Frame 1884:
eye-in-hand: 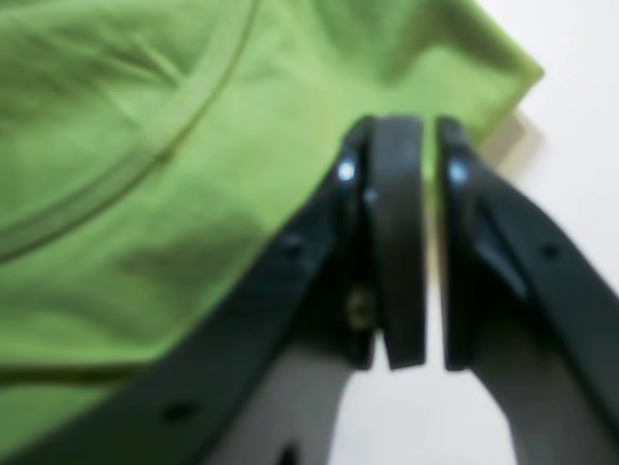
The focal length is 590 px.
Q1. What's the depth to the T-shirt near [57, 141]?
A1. ~169 mm

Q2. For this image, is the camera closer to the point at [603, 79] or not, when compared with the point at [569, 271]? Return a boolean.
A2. False

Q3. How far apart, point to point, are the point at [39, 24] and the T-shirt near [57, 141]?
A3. ~32 mm

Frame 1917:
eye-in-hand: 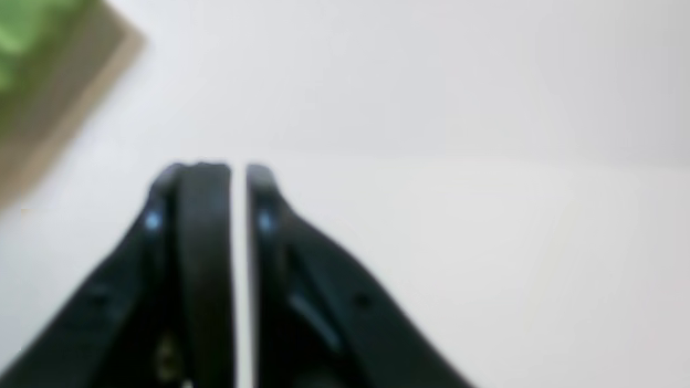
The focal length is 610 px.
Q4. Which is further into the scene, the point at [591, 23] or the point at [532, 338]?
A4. The point at [591, 23]

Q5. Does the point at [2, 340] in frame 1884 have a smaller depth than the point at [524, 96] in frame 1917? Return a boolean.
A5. True

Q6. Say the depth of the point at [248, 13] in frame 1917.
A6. ~222 mm

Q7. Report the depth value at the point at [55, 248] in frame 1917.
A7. ~176 mm

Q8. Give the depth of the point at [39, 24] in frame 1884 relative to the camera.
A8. ~171 mm

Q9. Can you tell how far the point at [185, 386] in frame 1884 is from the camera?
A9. ~65 mm

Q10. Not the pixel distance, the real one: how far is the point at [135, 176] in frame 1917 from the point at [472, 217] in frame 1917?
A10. ~117 mm

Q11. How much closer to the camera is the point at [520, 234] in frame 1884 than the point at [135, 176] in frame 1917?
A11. 110 mm

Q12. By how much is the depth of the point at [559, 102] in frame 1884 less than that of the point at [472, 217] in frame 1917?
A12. 44 mm

